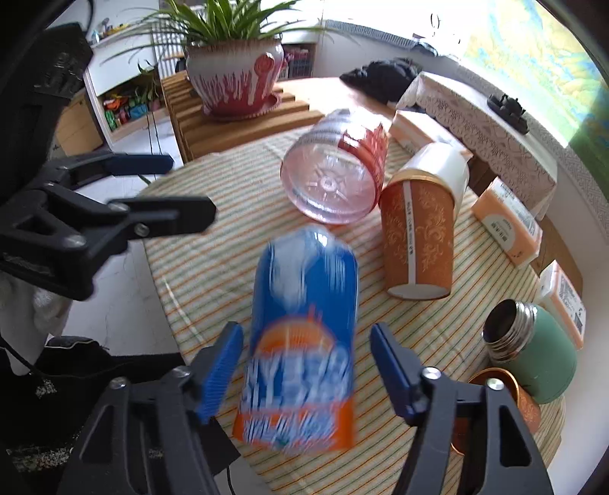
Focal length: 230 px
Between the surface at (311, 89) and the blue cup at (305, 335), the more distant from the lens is the surface at (311, 89).
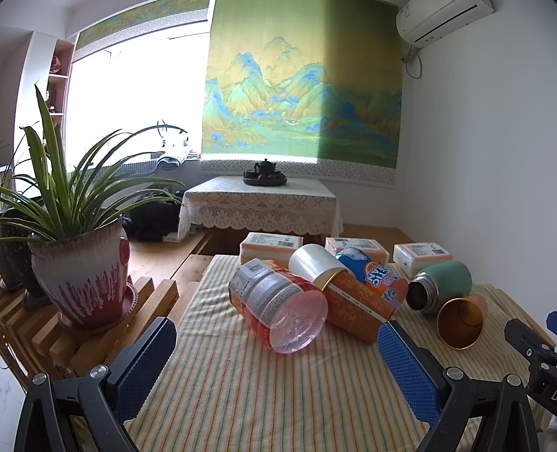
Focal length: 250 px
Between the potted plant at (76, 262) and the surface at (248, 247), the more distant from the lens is the surface at (248, 247).
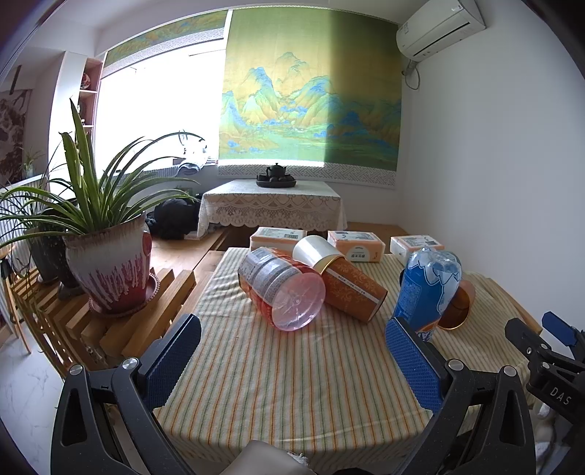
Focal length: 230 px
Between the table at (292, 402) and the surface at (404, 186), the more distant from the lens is the surface at (404, 186).
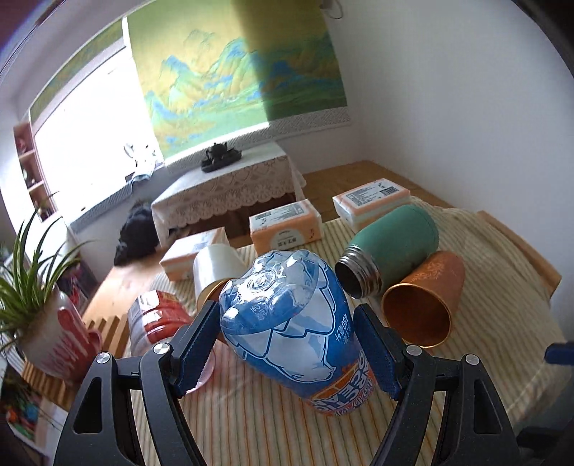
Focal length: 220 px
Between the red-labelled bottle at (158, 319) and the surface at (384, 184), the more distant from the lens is the surface at (384, 184).
